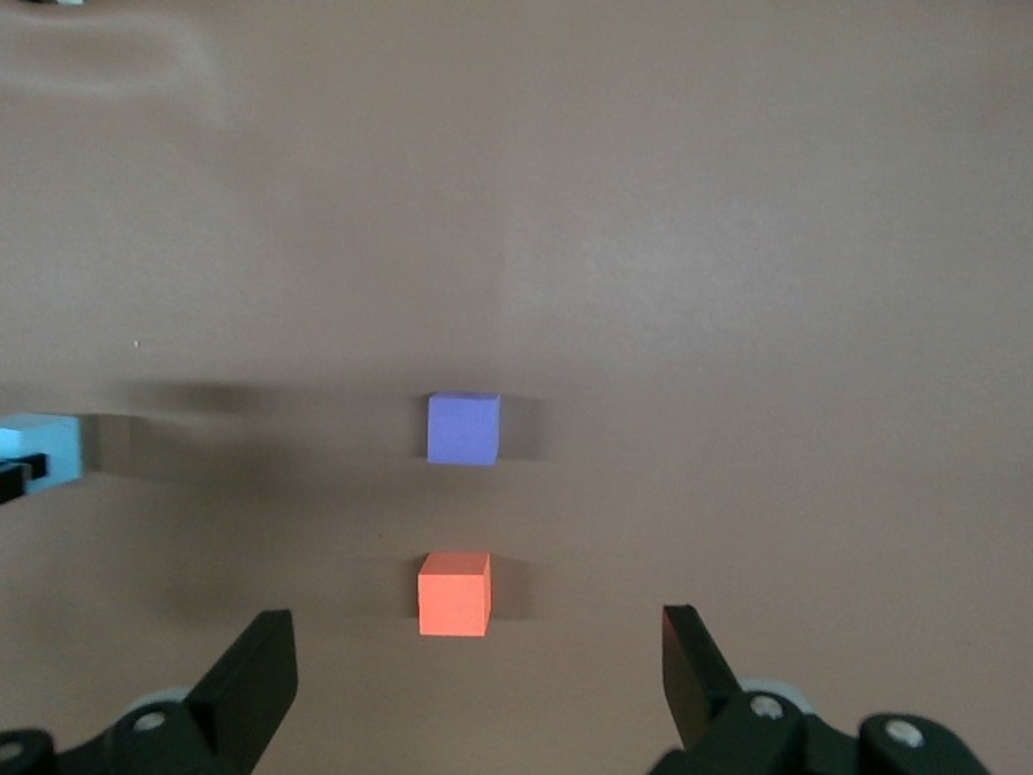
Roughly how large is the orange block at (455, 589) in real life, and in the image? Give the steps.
Actual span ≈ 8.1 cm
Endpoints: (455, 551), (455, 636)
Span in pixels = 636 - 551 = 85 px
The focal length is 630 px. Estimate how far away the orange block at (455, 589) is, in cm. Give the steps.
Distance from the camera = focal length * actual span / span in pixels = 630 * 8.1 / 85 = 60.0 cm
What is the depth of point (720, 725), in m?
0.104
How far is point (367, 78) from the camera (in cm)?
58.9
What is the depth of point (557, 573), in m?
0.636
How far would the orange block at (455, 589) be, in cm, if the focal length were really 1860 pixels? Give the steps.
Distance from the camera = focal length * actual span / span in pixels = 1860 * 8.1 / 85 = 177.2 cm
